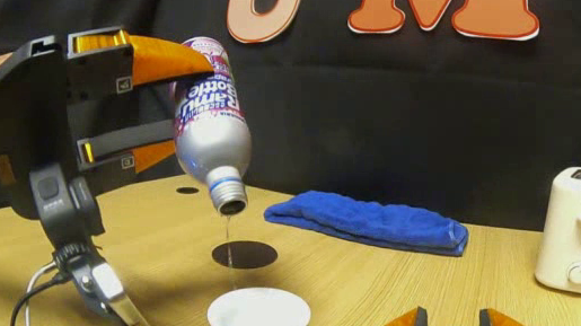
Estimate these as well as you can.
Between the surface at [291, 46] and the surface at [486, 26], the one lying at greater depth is the surface at [291, 46].
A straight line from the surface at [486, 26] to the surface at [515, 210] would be 39 cm long.
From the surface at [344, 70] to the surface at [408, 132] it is 20 cm.
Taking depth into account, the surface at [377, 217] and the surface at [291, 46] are 47 cm apart.
